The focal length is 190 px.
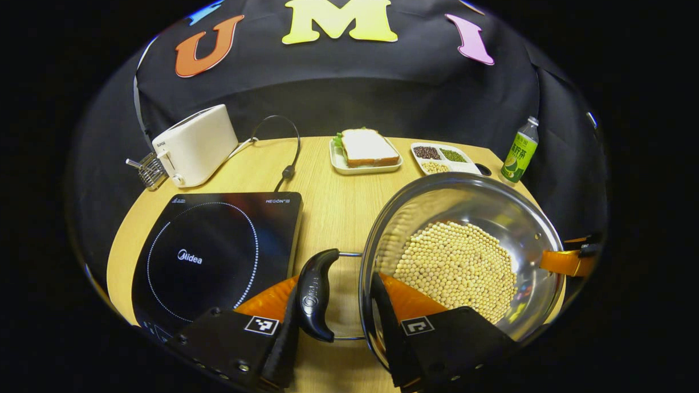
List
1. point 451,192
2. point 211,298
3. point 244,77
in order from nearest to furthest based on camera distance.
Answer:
point 211,298 < point 451,192 < point 244,77

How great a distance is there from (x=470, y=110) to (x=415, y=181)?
0.578 metres

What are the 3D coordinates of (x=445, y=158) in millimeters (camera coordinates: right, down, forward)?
(220, -100, 367)

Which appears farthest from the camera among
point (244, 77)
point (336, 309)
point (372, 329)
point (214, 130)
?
point (244, 77)

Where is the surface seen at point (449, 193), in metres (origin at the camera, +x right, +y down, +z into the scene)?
(0.116, -0.004, 0.188)

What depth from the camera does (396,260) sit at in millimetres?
177

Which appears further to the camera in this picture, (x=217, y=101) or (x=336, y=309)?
(x=217, y=101)

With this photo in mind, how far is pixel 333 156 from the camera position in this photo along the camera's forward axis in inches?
14.80

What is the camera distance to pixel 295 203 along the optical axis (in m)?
0.223

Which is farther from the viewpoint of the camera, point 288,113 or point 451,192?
point 288,113

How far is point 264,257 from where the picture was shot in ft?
0.528

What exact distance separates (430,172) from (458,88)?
1.414 ft

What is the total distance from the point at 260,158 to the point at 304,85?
27.7 centimetres

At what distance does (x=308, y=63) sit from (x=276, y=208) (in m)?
0.479

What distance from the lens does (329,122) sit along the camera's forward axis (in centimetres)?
51.9

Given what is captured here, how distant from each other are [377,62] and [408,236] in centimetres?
52.9

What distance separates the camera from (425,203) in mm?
185

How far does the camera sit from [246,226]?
187 mm

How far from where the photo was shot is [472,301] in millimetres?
133

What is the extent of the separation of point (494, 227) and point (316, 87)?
56.2 centimetres

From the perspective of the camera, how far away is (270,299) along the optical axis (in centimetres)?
8.9

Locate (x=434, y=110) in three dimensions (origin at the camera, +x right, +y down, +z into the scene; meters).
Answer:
(0.286, -0.329, 0.498)

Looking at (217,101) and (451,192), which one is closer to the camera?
(451,192)
